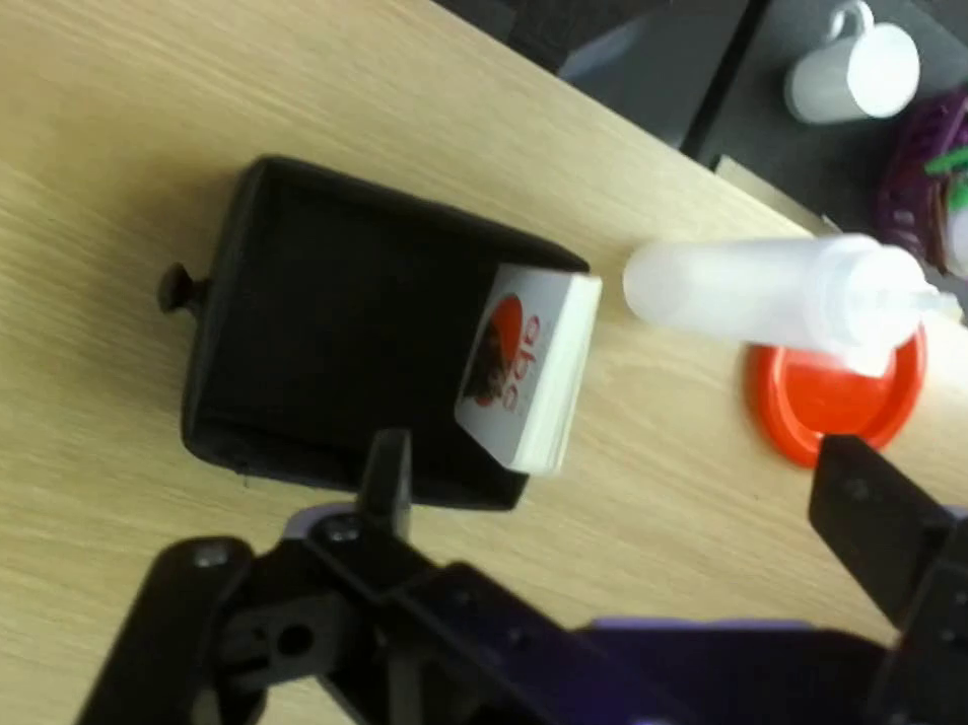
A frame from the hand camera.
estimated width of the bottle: 1.9in
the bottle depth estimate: 11.9in
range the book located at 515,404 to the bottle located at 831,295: 5.5in
